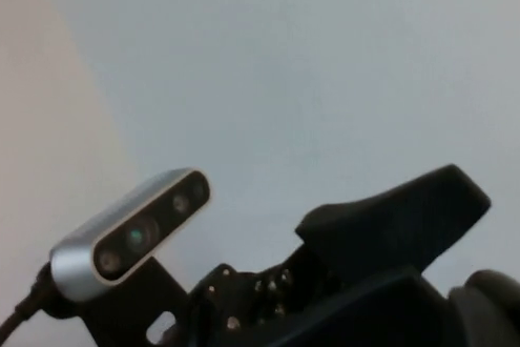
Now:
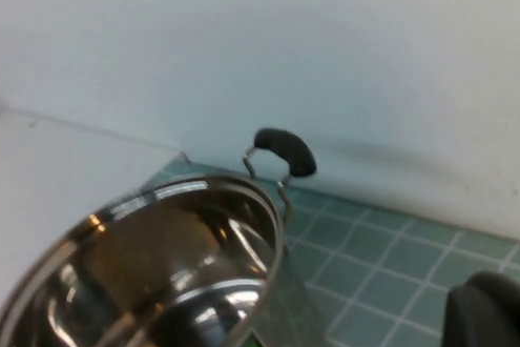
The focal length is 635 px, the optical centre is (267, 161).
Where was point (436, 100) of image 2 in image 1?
out of view
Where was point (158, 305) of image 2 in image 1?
out of view
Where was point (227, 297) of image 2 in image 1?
out of view
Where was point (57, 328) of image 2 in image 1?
out of view
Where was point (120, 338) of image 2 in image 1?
out of view
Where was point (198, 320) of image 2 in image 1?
out of view
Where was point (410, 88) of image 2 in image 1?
out of view
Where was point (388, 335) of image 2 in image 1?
out of view
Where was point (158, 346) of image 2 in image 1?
out of view
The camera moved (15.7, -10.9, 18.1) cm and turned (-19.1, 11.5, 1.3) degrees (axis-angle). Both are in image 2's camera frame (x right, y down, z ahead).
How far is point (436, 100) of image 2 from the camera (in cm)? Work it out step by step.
Same point in image 1: out of view, so can't triangulate
Depth ~ 47.2 cm
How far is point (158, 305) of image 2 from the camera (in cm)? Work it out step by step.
Same point in image 1: out of view, so can't triangulate
Depth ~ 57.7 cm
